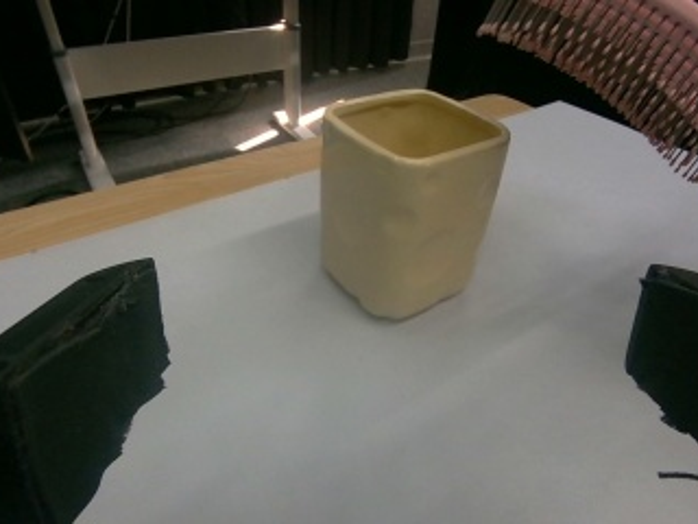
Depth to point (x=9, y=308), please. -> 28.4 cm
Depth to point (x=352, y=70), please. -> 252.6 cm
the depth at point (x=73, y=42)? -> 157.8 cm
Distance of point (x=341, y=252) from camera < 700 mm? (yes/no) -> yes
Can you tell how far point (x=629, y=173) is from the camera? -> 46.1 cm
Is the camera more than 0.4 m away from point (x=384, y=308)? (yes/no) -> no
